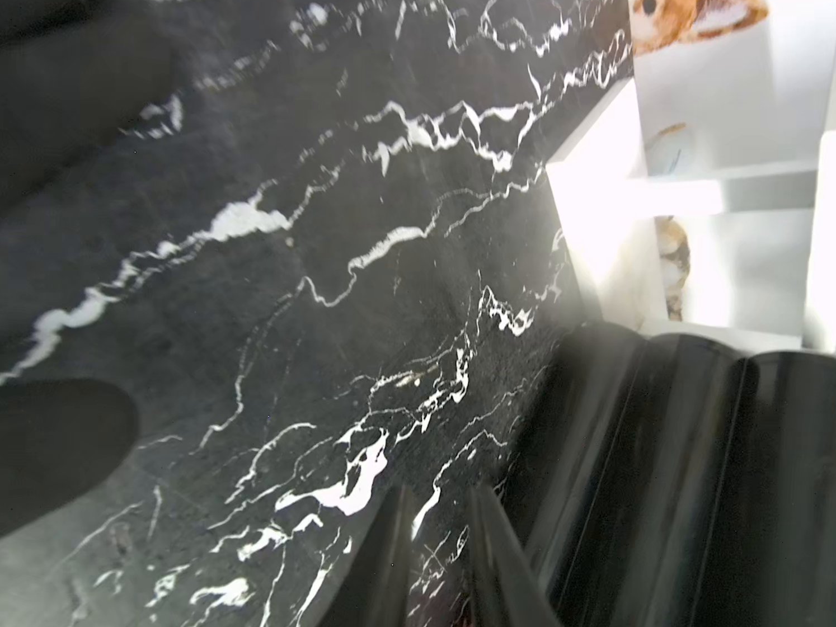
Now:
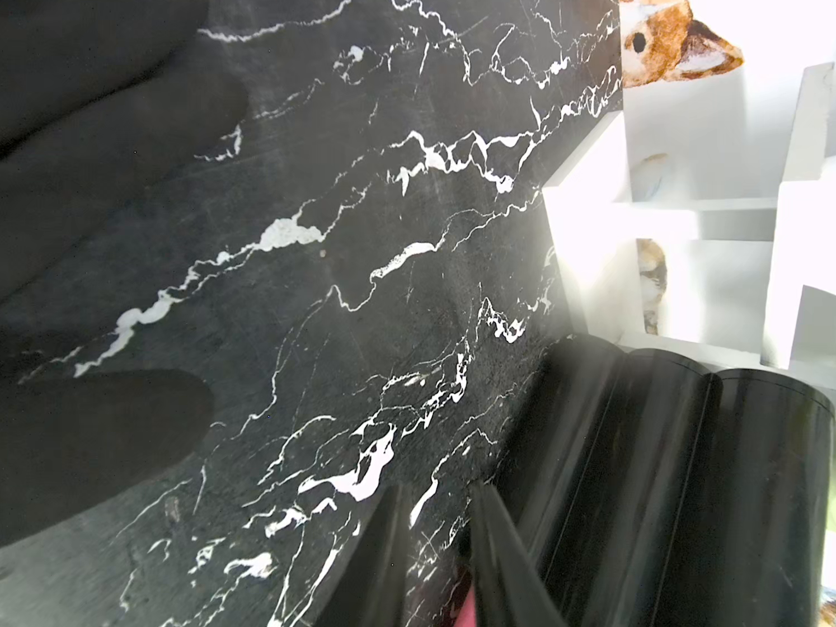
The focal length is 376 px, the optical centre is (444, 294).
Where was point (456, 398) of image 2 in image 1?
[458, 398]
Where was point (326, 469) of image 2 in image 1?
[307, 482]
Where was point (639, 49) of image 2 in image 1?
[650, 11]
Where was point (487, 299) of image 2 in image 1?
[488, 288]
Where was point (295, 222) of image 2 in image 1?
[254, 207]
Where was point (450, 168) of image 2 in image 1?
[437, 144]
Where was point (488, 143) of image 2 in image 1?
[481, 115]
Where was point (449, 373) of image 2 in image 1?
[448, 371]
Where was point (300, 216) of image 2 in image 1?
[260, 200]
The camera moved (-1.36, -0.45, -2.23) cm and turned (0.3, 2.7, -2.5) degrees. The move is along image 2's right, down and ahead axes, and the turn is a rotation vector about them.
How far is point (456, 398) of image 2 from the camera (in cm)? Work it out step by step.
Match in image 1: (458, 398)
Lens distortion: small
With the camera's turn undone = (458, 398) rotated by (-0.3, -2.7, 2.5) degrees = (436, 400)
Disparity in x = 436 − 456 = -20 px
Pixels from centre = 436 − 444 = -8 px
Depth = (focal length × move right − pixels from centre × move ahead) ÷ disparity = (376 × (-1.36) − (-8) × (-2.23)) ÷ (-20) = (-511.36 − 17.84) ÷ (-20) = -529.2 ÷ (-20) = 26.5 cm
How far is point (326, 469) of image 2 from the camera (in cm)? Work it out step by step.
Match in image 1: (307, 482)
Lens distortion: small, but non-square pixels can throw off triangulation
Depth ≈ 18.6 cm
